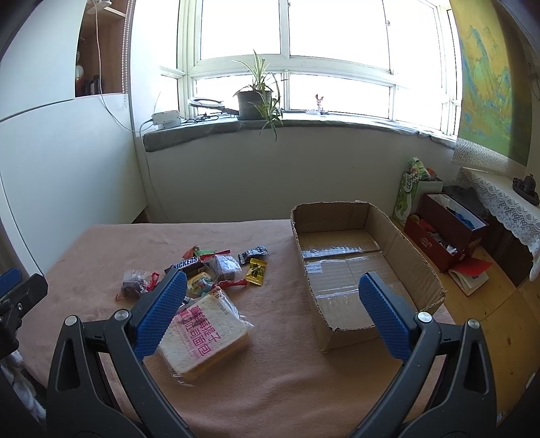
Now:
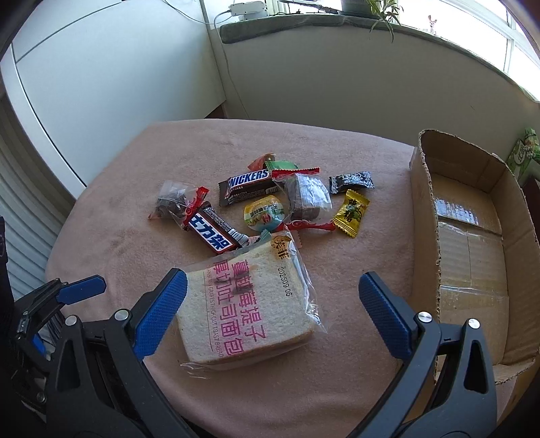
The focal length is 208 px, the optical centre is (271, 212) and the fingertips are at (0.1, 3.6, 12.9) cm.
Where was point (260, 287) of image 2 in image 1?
[209, 318]
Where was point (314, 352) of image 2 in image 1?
[257, 353]
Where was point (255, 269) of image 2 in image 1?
[204, 309]
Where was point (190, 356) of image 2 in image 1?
[176, 371]
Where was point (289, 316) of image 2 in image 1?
[231, 329]
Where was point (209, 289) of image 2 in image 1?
[178, 327]
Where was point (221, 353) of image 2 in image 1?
[197, 358]
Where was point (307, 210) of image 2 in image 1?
[226, 274]
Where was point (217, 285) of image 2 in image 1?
[183, 323]
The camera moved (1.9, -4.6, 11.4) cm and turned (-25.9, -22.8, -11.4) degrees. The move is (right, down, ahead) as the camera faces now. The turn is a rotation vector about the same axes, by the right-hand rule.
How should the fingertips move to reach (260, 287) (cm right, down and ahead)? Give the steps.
Same point in image 1: (209, 318)
Lens distortion: too large to triangulate
Depth by eye ≈ 13.5 cm
Right of the camera ≈ -0.7 cm
Down from the camera ≈ 5.2 cm
Offset = (right, down, depth) - fingertips = (-0.7, 5.2, 13.5) - (0.1, 3.6, 12.9) = (-0.8, 1.6, 0.6) cm
Between the fingers? maybe
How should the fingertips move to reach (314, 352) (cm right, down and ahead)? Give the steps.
Same point in image 1: (257, 353)
Lens distortion: significant, but it mostly cancels in the depth
Without the rotation = (257, 353) rotated by (25.9, 22.8, 11.4) degrees = (323, 247)
Disparity in y = 247 - 352 = -105 px
Pixels from centre = 247 - 212 = 35 px
Depth = (focal length * move down - pixels from centre * move ahead) / disparity = (208 * (-4.6) - 35 * 11.4) / (-105) = (-956.8 - 399) / (-105) = -1355.8 / (-105) = 12.9 cm
Right of the camera ≈ 3.3 cm
Down from the camera ≈ 10.6 cm
Offset = (right, down, depth) - fingertips = (3.3, 10.6, 12.9) - (0.1, 3.6, 12.9) = (3.2, 7.0, 0.0) cm
Between the fingers? no
